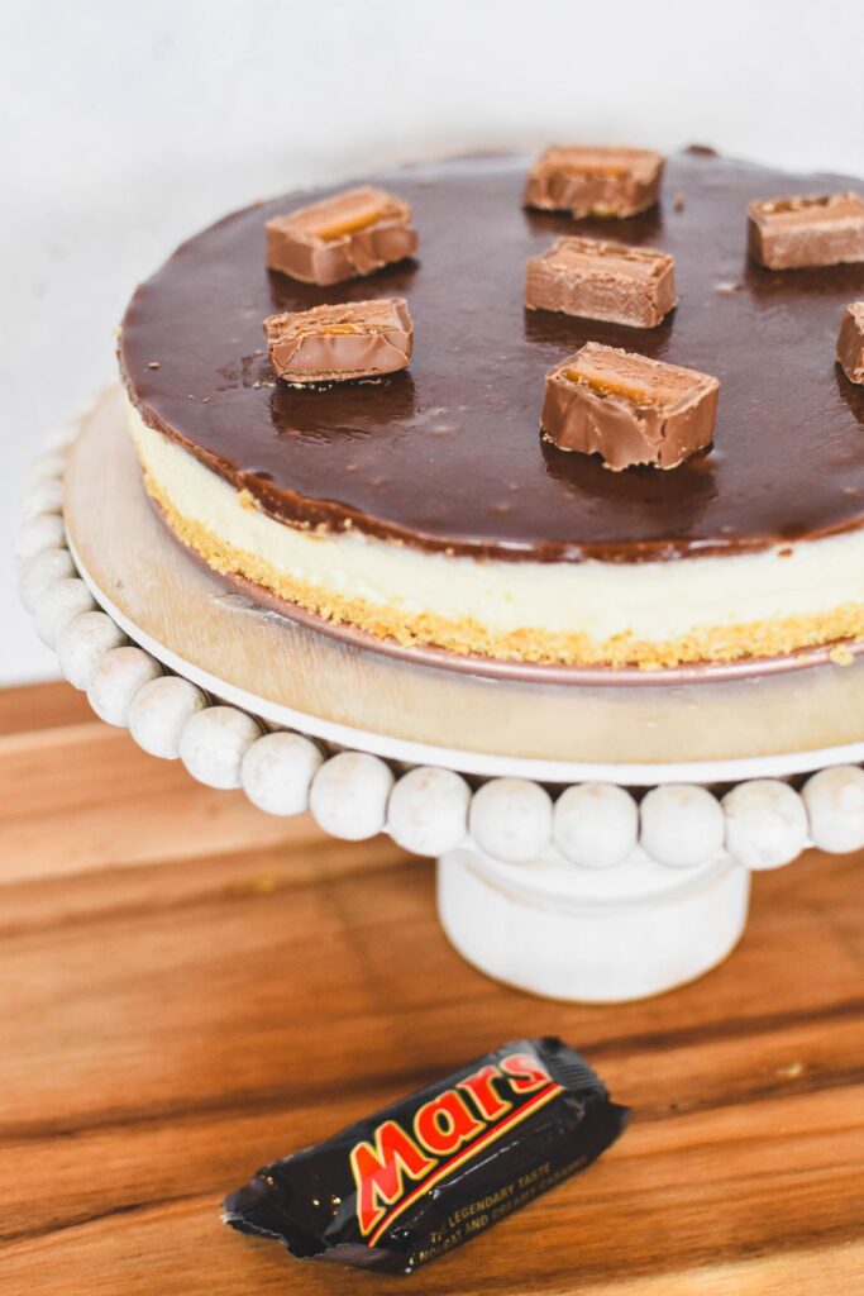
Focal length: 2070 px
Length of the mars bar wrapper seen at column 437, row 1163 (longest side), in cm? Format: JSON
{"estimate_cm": 9.5}
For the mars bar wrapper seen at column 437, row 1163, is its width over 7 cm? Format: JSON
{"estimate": false}
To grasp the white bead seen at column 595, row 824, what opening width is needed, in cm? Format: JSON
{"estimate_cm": 1.9}
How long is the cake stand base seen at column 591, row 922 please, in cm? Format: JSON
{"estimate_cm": 8.4}
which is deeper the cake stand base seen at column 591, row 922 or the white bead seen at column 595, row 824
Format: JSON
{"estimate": "cake stand base"}
